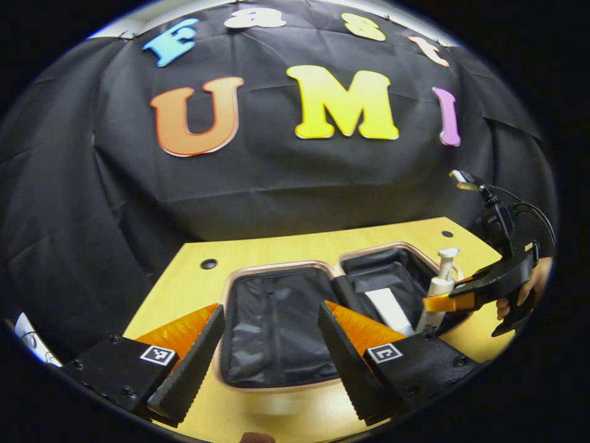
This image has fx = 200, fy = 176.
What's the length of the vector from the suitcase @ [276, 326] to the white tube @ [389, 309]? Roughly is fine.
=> Roughly 0.22 m.
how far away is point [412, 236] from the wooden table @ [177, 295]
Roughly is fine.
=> ~0.73 m
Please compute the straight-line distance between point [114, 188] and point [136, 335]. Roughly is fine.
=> About 0.54 m apart.
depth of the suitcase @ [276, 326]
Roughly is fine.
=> The depth is 0.28 m.
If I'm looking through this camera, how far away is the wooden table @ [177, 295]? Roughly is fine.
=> Around 0.37 m.
